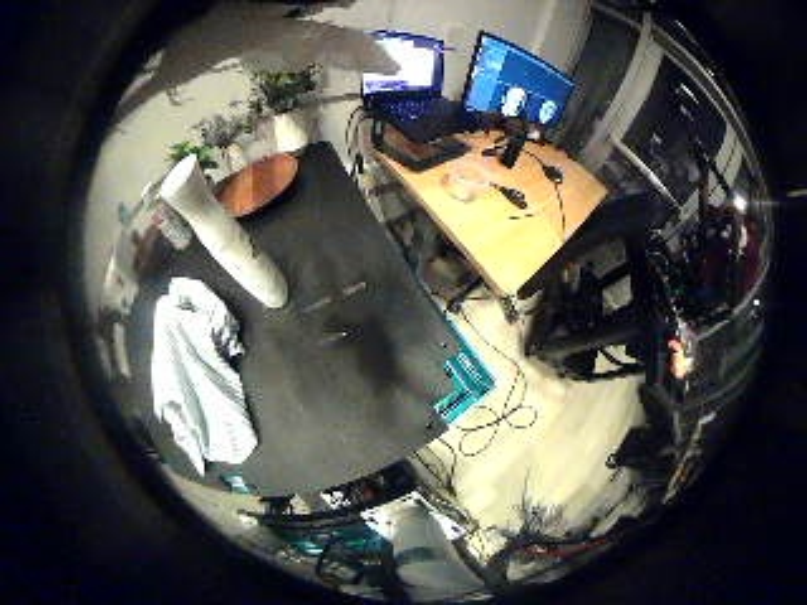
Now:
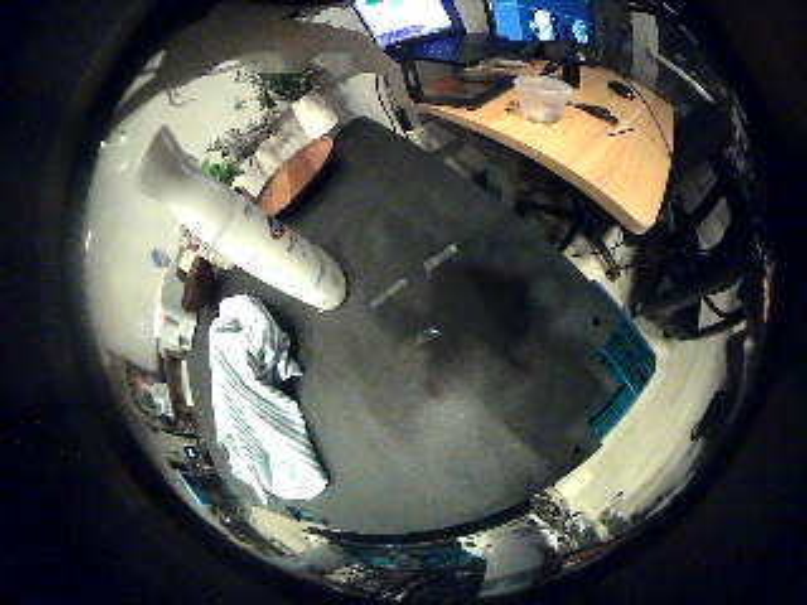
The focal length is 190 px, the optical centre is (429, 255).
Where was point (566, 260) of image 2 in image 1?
[432, 305]
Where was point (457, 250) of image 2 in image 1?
[367, 287]
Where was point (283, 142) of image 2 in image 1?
[255, 140]
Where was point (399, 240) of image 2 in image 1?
[330, 270]
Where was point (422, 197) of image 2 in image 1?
[353, 243]
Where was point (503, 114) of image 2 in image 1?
[435, 184]
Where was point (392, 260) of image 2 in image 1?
[322, 282]
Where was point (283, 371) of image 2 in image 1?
[232, 349]
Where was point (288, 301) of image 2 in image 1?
[239, 295]
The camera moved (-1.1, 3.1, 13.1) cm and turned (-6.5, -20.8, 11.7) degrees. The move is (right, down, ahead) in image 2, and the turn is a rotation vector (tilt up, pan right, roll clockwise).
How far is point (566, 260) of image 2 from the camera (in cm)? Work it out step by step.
Match in image 1: (432, 305)
Lens distortion: too large to triangulate
Depth by eye ≈ 17.5 cm
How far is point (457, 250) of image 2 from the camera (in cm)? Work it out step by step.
Match in image 1: (367, 287)
Lens distortion: small
With the camera's turn undone = (367, 287) rotated by (6.5, 20.8, -11.7) degrees = (443, 269)
Shift in y = 269 − 250 = 19 px
Pixels from centre = 269 − 255 = 14 px
Depth = (focal length × move down − pixels from centre × move ahead) ÷ shift = (190 × 3.1 − 14 × 13.1) ÷ 19 = (589 − 183.4) ÷ 19 = 405.6 ÷ 19 = 21.3 cm
